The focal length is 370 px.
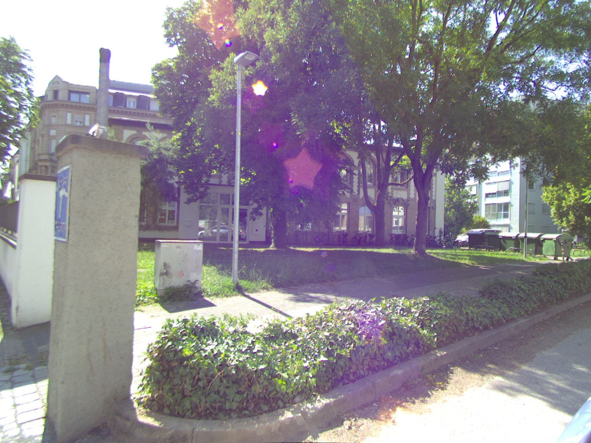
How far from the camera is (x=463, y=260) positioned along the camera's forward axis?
1438 centimetres

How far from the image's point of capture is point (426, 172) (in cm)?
1536

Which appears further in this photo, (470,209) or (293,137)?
(470,209)

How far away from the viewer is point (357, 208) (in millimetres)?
28398

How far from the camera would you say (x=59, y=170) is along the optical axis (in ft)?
130

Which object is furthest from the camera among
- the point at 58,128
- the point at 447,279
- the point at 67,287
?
the point at 58,128

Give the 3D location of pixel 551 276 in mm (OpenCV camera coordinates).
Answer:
(5406, 1117, 7587)

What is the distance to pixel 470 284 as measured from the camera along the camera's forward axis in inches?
343

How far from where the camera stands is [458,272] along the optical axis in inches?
427

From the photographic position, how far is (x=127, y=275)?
26.4 ft

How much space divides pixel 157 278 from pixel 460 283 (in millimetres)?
6830

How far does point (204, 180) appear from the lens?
70.2ft

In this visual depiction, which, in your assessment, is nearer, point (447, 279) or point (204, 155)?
point (447, 279)

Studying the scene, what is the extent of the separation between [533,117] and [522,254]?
13.3m

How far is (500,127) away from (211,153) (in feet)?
40.8

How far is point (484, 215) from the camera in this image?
55246mm

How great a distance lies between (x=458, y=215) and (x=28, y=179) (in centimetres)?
6606

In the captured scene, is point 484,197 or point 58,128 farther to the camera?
point 484,197

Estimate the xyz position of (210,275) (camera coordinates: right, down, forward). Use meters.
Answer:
(-1.89, 1.17, 8.26)

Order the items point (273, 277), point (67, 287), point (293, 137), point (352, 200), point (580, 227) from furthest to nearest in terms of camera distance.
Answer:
1. point (580, 227)
2. point (352, 200)
3. point (293, 137)
4. point (273, 277)
5. point (67, 287)

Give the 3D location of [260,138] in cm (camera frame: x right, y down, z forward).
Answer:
(-116, -266, 1219)

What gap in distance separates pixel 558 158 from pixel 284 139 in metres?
7.15

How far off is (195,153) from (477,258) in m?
14.0
